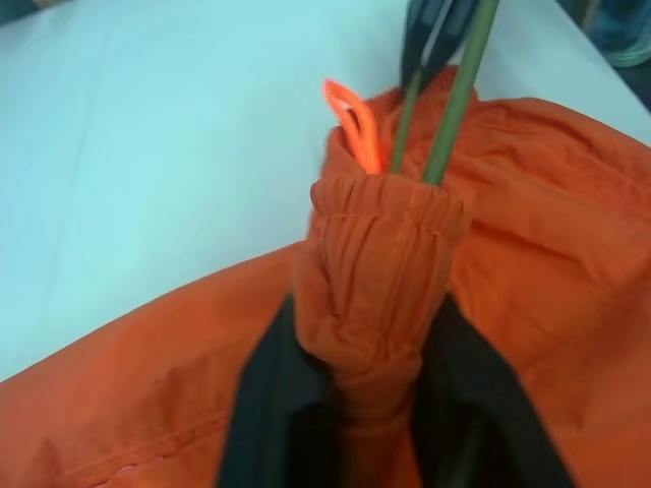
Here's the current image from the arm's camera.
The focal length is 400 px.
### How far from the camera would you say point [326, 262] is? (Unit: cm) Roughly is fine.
7 cm

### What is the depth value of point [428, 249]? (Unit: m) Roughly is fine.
0.06 m

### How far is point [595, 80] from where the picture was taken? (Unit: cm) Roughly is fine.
21 cm

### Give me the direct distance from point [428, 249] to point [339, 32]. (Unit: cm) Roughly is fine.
31 cm

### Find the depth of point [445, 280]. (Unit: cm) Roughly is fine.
6 cm

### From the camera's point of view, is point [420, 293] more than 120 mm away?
no

